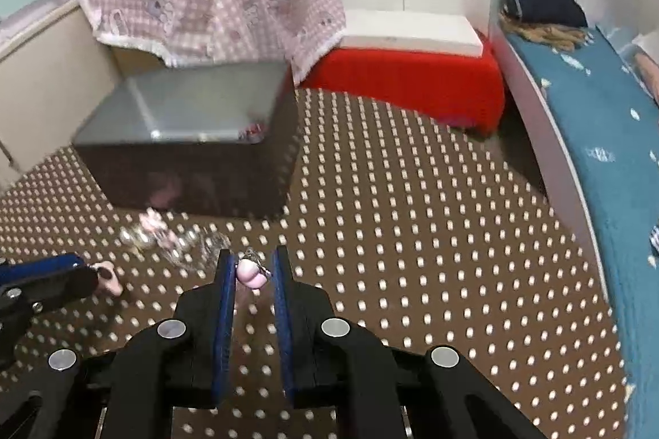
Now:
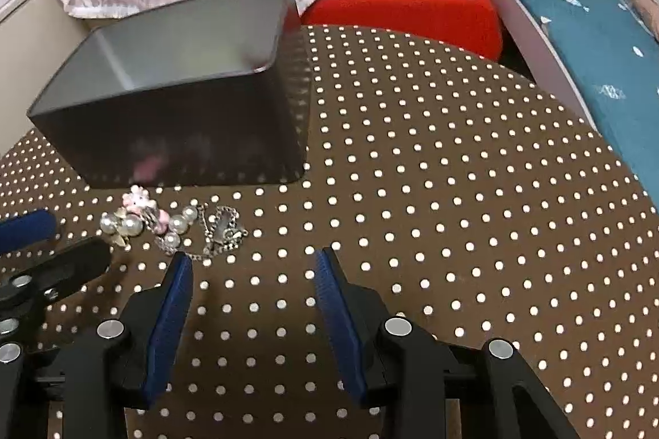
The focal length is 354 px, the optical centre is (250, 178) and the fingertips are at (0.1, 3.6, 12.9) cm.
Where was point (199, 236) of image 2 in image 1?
[197, 254]
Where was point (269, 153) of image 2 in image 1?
[257, 197]
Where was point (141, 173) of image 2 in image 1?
[157, 200]
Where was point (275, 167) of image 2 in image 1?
[261, 207]
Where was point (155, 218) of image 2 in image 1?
[165, 236]
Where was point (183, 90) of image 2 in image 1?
[198, 148]
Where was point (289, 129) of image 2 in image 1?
[274, 180]
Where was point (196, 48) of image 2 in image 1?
[210, 107]
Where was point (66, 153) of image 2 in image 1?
[98, 177]
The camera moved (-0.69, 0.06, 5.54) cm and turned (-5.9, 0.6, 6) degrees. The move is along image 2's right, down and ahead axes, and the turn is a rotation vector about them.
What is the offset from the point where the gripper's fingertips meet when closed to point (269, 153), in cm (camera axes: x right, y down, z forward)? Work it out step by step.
Same point in image 1: (257, 197)
Lens distortion: small
With the camera's turn undone = (257, 197) rotated by (5.9, -0.6, -6) degrees = (253, 160)
Shift in x = 253 - 269 = -16 px
Pixels from centre = 253 - 250 = 3 px
Depth = (focal length × move right - pixels from centre × move ahead) / shift = (354 × (-0.69) - 3 × 5.54) / (-16) = (-244.26 - 16.62) / (-16) = -260.88 / (-16) = 16.3 cm
Right of the camera = (x - centre x) × depth / focal length = (269 - 250) × 16.3 / 354 = 0.9 cm
Down from the camera = (y - centre y) × depth / focal length = (153 - 178) × 16.3 / 354 = -1.2 cm
Offset = (right, down, depth) - fingertips = (0.9, -1.2, 16.3) - (0.1, 3.6, 12.9) = (0.8, -4.8, 3.4) cm
Between the fingers? no
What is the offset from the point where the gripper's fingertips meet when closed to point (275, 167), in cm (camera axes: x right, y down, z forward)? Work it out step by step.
Same point in image 1: (261, 207)
Lens distortion: small
With the camera's turn undone = (261, 207) rotated by (5.9, -0.6, -6) degrees = (258, 169)
Shift in x = 258 - 275 = -17 px
Pixels from centre = 258 - 250 = 8 px
Depth = (focal length × move right - pixels from centre × move ahead) / shift = (354 × (-0.69) - 8 × 5.54) / (-17) = (-244.26 - 44.32) / (-17) = -288.58 / (-17) = 17.0 cm
Right of the camera = (x - centre x) × depth / focal length = (275 - 250) × 17.0 / 354 = 1.2 cm
Down from the camera = (y - centre y) × depth / focal length = (167 - 178) × 17.0 / 354 = -0.5 cm
Offset = (right, down, depth) - fingertips = (1.2, -0.5, 17.0) - (0.1, 3.6, 12.9) = (1.1, -4.1, 4.1) cm
Between the fingers? no
